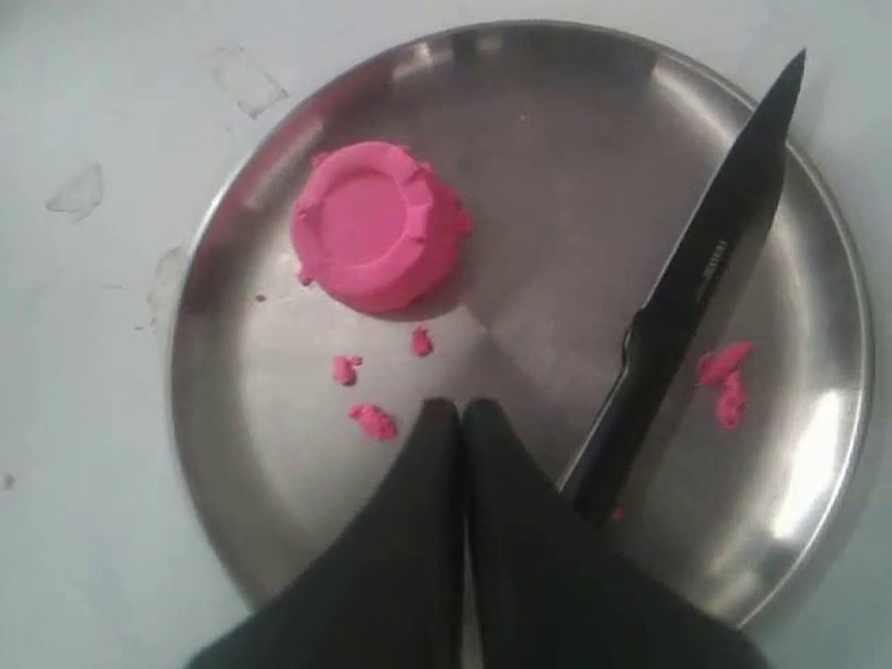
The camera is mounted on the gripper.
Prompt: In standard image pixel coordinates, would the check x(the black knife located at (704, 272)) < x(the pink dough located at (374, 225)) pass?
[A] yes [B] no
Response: B

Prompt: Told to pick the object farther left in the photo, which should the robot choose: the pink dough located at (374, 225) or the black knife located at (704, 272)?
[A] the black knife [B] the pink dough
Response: B

